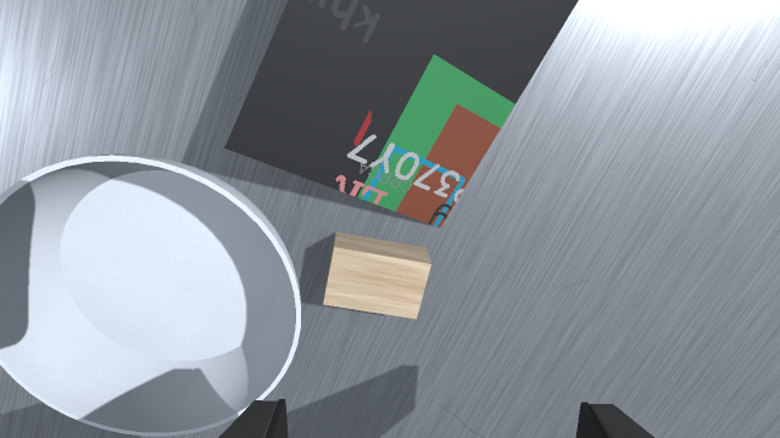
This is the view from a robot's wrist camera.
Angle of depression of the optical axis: 70°
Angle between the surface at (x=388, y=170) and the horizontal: 19°
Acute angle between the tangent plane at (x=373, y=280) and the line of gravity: 90°
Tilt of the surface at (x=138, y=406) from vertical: 17°
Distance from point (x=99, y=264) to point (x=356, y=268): 7.5 centimeters
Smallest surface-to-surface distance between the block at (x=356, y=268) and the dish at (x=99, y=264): 0.8 centimeters
